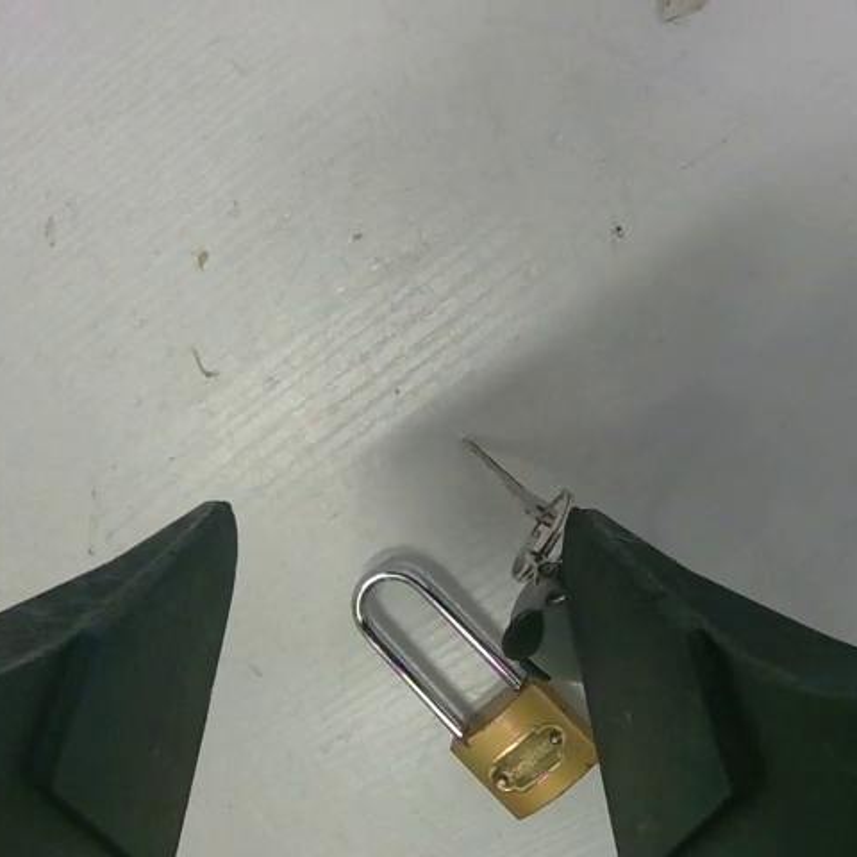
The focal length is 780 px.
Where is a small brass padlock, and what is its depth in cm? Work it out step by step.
Location: (527, 750)
Endpoints: (366, 578), (566, 790)
Size in pixels = √((566 - 366)² + (790 - 578)²) = 291 px
Real size ≈ 7.4 cm
Distance from the camera = focal length · real size / size in pixels = 780 · 7.4 / 291 = 19.8 cm
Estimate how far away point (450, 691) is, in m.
0.21
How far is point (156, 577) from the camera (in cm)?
10.4
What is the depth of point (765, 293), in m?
0.18
